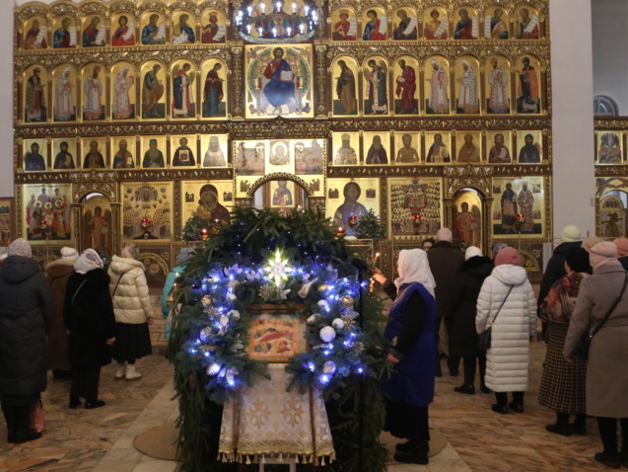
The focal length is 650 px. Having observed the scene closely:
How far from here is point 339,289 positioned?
12.2 feet

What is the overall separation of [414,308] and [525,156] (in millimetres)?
12933

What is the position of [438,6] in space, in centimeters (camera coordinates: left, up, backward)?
(-308, 574, -1667)

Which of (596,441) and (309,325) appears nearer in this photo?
(309,325)

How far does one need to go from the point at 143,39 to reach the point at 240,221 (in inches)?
541

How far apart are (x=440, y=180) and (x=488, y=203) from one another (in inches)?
51.9

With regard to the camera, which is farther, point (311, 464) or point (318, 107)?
point (318, 107)

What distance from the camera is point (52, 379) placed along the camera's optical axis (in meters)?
8.23

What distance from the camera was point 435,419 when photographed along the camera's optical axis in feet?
21.7

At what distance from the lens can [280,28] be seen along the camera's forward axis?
538 inches

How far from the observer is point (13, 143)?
15984 mm

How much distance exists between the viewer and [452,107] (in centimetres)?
1660

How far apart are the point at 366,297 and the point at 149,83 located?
45.0ft

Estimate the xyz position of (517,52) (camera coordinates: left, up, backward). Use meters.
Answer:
(-5.03, 4.56, -16.75)

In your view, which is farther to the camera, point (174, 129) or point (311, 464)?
point (174, 129)

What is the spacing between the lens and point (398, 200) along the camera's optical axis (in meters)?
16.4

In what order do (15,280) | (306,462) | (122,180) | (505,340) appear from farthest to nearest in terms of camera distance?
(122,180), (505,340), (15,280), (306,462)

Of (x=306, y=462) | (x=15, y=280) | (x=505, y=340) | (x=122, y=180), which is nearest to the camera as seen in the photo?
(x=306, y=462)

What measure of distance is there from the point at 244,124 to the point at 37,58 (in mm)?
5544

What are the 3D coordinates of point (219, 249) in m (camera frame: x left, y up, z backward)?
(0.58, -0.08, -3.92)

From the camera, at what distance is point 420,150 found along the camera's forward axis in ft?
54.2

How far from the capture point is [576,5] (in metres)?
17.0

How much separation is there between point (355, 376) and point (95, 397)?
4214 mm
